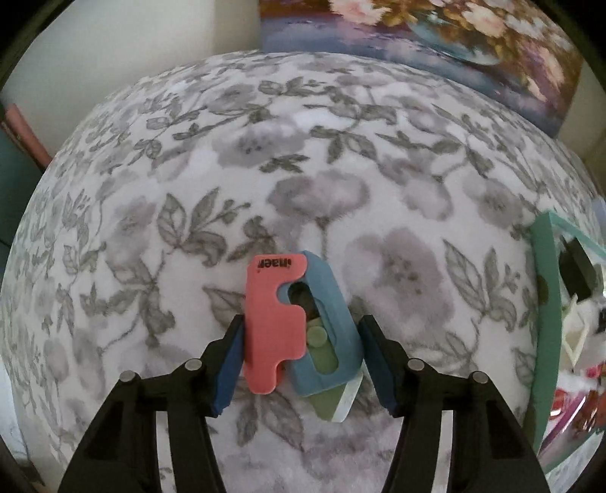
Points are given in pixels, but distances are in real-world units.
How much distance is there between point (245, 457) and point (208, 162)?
211mm

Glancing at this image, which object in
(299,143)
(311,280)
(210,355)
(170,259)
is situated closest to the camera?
(210,355)

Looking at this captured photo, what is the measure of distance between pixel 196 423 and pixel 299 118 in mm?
222

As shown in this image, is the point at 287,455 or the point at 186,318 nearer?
the point at 287,455

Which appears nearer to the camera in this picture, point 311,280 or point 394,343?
point 394,343

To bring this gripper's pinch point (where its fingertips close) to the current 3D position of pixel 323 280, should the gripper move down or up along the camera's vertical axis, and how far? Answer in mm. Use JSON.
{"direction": "up", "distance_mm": 25}

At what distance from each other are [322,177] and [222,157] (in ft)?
0.272

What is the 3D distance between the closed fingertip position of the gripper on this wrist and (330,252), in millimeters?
44

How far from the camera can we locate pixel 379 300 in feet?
0.414

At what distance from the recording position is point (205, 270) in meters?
0.138

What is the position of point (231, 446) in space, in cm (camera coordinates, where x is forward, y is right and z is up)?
(9.8, -4.1, -10.8)

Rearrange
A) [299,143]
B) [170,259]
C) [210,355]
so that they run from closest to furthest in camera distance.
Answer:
[210,355]
[170,259]
[299,143]

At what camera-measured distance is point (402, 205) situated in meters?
0.147

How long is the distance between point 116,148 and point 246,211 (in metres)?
0.242

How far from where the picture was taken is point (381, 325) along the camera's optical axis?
121mm

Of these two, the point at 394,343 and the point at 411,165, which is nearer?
the point at 394,343

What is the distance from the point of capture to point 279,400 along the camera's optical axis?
0.359 ft

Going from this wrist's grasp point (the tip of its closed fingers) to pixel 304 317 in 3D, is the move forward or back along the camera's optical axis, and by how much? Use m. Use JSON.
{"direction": "back", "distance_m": 0.025}

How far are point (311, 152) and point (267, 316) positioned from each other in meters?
0.128

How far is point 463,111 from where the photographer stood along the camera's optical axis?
7.58 inches

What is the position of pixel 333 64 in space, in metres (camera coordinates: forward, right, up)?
(0.234, 0.043, 0.270)

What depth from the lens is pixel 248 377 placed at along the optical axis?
97mm

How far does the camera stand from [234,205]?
15.4 cm

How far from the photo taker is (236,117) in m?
0.193

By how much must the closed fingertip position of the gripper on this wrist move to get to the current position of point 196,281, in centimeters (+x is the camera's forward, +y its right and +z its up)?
(0.5, -6.6, 2.1)

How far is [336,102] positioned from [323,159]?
3.49 inches

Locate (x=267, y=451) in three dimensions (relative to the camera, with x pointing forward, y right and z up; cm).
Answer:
(9.7, -1.9, -10.7)
